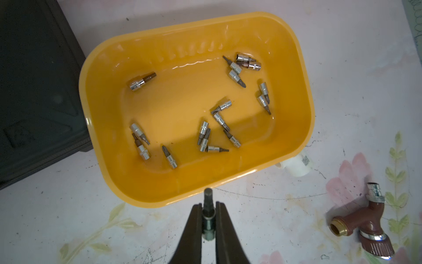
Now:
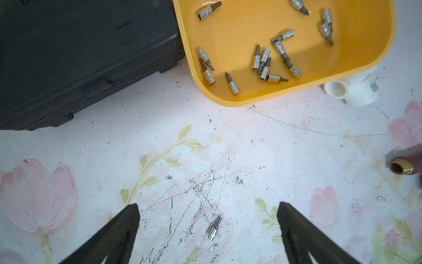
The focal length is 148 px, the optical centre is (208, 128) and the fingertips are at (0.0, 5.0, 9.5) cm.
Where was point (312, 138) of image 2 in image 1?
[256, 204]
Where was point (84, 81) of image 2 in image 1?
out of view
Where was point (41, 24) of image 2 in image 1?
out of view
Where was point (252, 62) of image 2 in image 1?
[192, 133]
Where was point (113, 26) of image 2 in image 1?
[2, 126]
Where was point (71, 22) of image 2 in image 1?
out of view
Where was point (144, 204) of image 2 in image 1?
out of view
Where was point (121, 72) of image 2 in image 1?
[16, 172]
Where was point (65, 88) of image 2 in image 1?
out of view
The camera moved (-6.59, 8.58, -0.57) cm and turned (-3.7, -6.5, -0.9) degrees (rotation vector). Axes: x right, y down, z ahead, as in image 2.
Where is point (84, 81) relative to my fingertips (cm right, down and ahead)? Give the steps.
In image 1: out of view, so can't triangulate
Estimated depth ≈ 15.6 cm
Right of the camera ≈ -13.1 cm
Down from the camera ≈ -4.7 cm
From the fingertips = (right, down, depth) − fingertips = (-13.1, -4.7, 15.6) − (0.0, 5.0, 9.5) = (-13.1, -9.7, 6.1) cm
Would the fingertips close on that exact spot? no
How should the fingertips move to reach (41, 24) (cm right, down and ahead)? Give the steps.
In image 1: out of view, so can't triangulate
Estimated depth ≈ 14.8 cm
Right of the camera ≈ -16.8 cm
Down from the camera ≈ -9.8 cm
From the fingertips = (right, down, depth) − fingertips = (-16.8, -9.8, 14.8) − (0.0, 5.0, 9.5) = (-16.8, -14.8, 5.3) cm
Would the fingertips close on that exact spot? no
